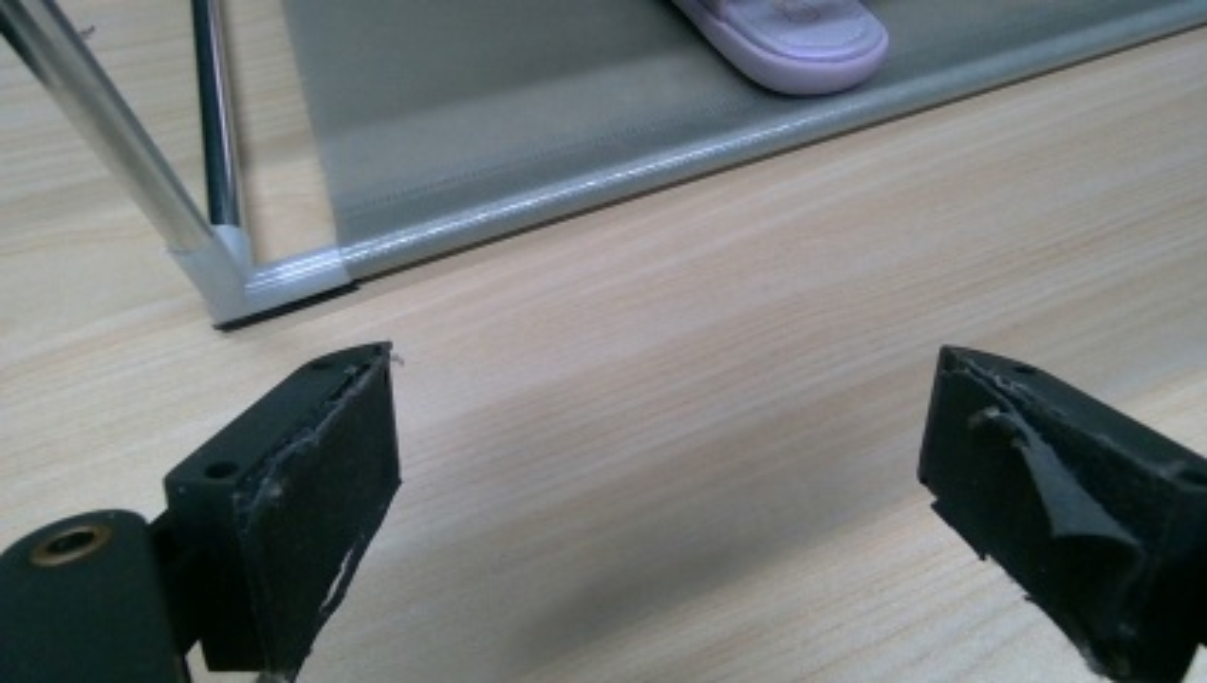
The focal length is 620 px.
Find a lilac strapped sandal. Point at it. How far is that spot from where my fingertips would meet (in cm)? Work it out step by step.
Where the fingertips would meet: pixel (656, 382), depth ≈ 11.4 cm
Lilac strapped sandal: pixel (807, 46), depth ≈ 19.9 cm
Forward = object depth - fingertip depth = 19.9 - 11.4 = 8.5 cm
Right of the fingertips ≈ 5.6 cm
Down from the fingertips ≈ -10.3 cm
Distance = sqrt(forward^2 + right^2 + down^2) = sqrt(8.5^2 + 5.6^2 + (-10.3)^2) = 14.5 cm
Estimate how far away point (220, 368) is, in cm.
15.8
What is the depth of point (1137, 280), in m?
0.174
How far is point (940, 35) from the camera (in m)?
0.233
